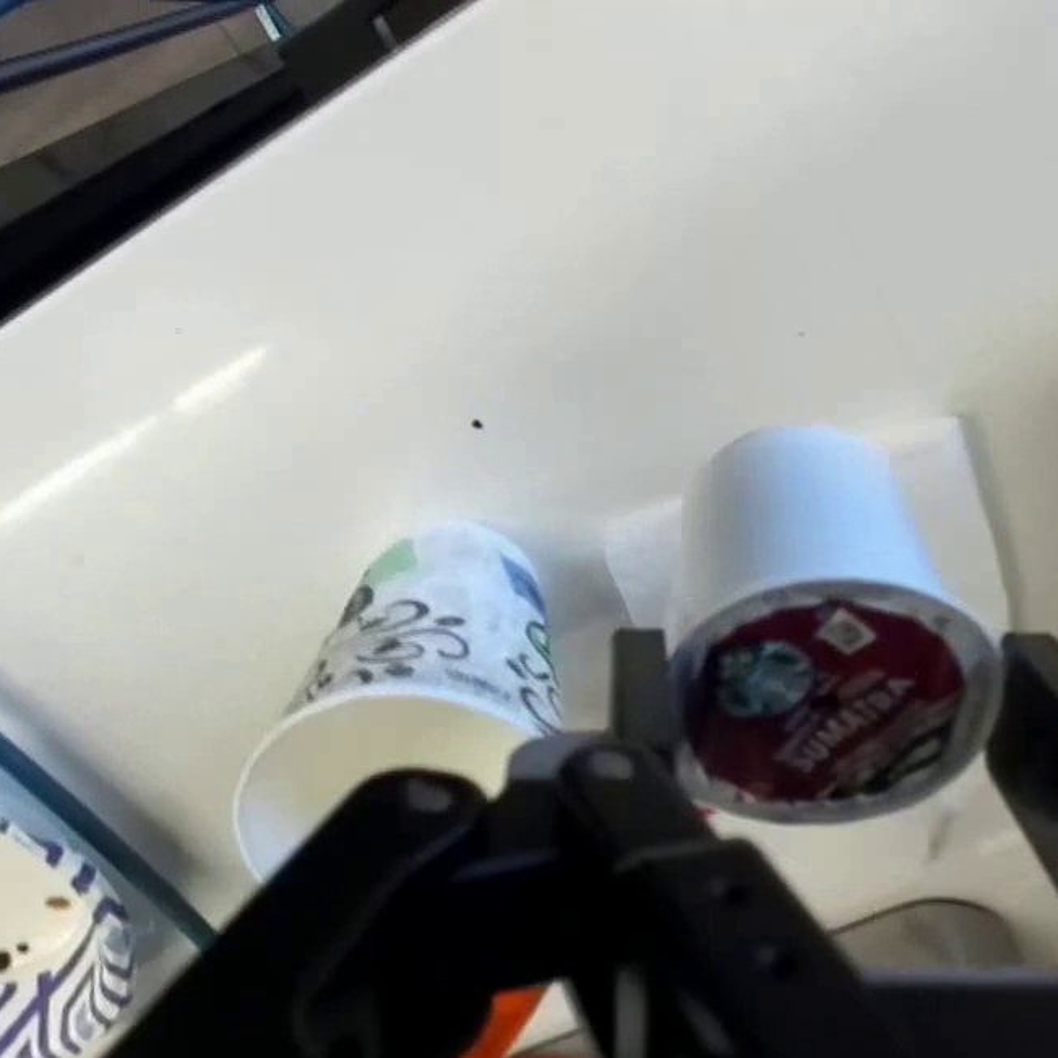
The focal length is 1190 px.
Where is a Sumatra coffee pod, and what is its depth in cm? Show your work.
Position in the image: (838, 662)
Edges: (670, 630), (975, 618)
Span in pixels = √((975 − 670)² + (630 − 618)²) = 305 px
Real span ≈ 4.0 cm
Distance = focal length × real span ÷ span in pixels = 1190 × 4.0 ÷ 305 = 15.6 cm
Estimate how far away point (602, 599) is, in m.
0.399
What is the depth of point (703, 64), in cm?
32.3
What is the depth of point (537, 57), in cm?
32.2
